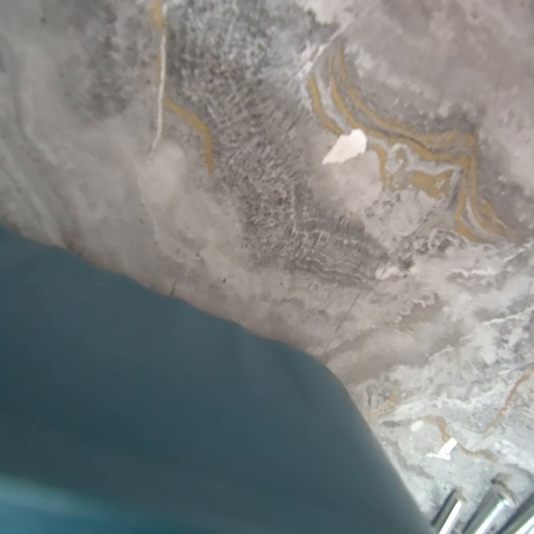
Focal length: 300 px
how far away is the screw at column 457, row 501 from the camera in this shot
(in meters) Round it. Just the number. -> 0.13
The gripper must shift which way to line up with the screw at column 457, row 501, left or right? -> right
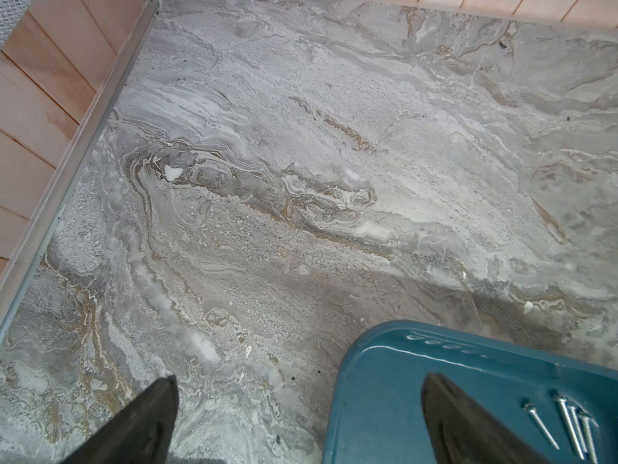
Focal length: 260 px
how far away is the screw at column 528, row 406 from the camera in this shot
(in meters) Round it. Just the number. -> 0.22
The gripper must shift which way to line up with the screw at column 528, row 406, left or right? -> right
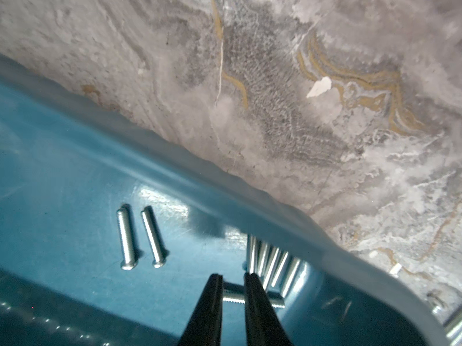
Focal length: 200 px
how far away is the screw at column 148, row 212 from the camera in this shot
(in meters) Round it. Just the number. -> 0.11
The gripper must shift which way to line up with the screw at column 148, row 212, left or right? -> left
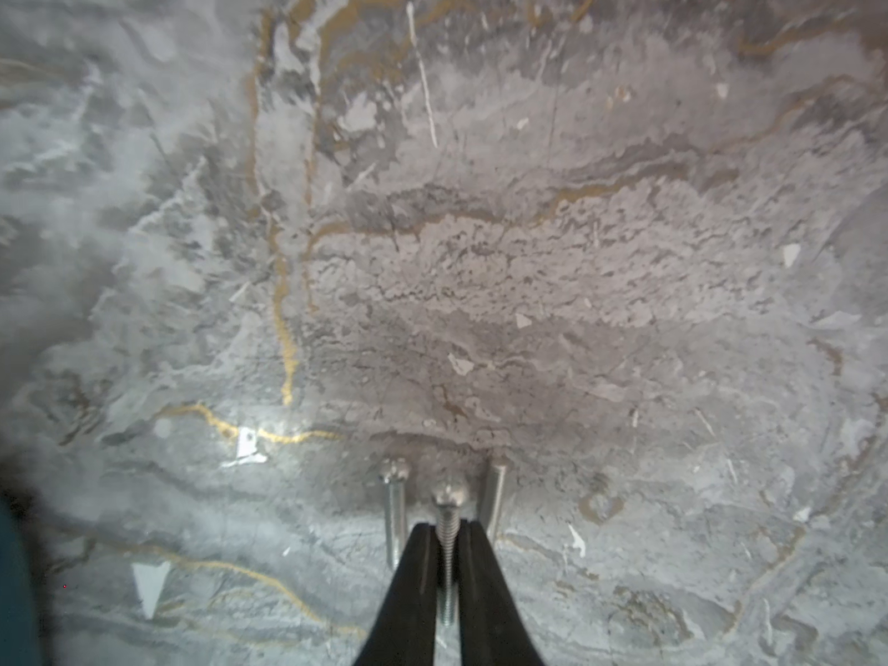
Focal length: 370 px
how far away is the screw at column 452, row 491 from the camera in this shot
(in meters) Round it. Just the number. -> 0.11
